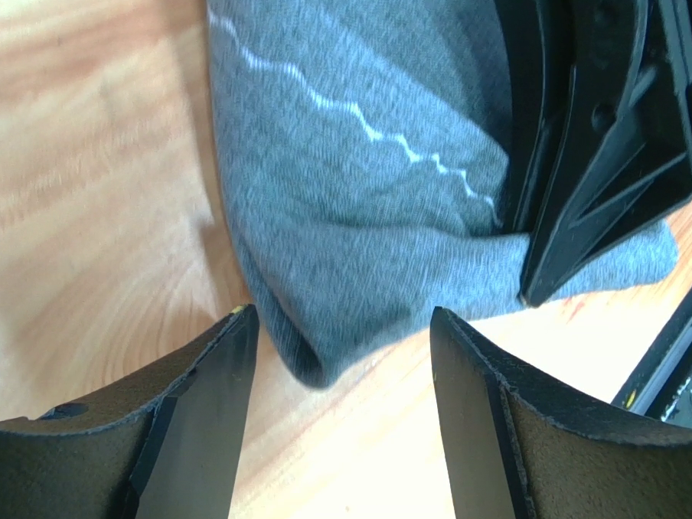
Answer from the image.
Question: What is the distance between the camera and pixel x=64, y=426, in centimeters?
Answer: It's about 6.3 cm away.

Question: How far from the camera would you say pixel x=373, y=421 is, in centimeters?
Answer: The camera is 19.8 cm from pixel x=373, y=421.

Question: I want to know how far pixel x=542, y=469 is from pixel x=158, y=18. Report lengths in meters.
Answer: 0.170 m or so.

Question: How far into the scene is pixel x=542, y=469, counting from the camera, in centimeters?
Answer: I'd estimate 6.6 cm.

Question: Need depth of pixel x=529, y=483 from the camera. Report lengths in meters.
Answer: Depth: 0.070 m.

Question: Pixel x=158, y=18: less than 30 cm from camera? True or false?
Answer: true

